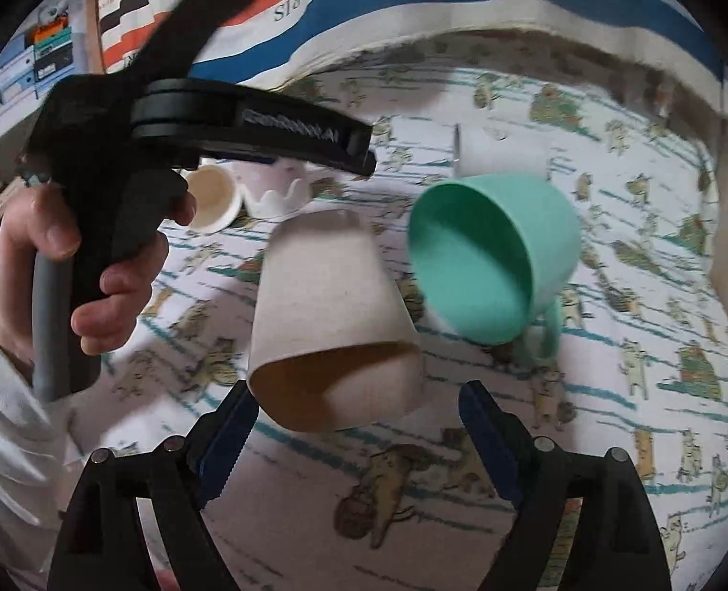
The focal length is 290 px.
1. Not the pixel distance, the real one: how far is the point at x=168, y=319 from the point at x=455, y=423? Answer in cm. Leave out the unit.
23.2
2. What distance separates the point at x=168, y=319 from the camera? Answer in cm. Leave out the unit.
21.0
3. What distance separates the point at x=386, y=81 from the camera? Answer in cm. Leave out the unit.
34.3
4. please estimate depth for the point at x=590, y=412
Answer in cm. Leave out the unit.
12.3
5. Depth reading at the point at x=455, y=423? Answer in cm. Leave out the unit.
13.5
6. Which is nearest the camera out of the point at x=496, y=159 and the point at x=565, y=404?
point at x=565, y=404
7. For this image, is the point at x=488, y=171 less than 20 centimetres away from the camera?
no
